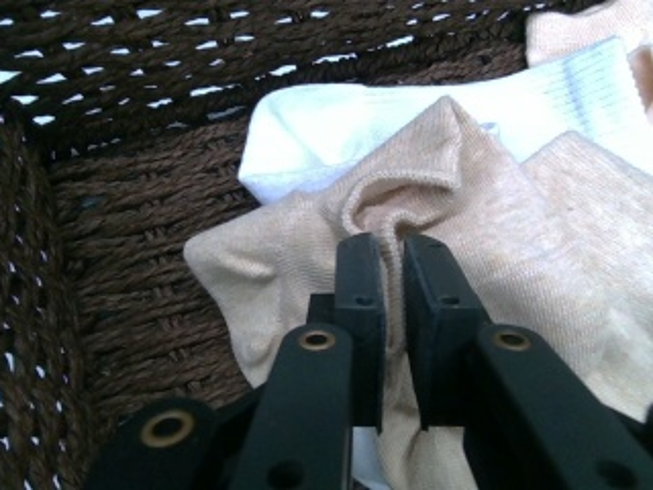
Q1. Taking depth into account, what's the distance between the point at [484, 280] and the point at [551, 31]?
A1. Roughly 5.4 inches.

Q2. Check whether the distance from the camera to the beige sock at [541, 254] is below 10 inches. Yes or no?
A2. Yes.

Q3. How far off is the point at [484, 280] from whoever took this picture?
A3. Roughly 4.2 inches.

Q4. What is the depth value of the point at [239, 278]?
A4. Roughly 4.6 inches.

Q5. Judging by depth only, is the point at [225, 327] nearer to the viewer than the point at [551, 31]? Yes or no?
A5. Yes.

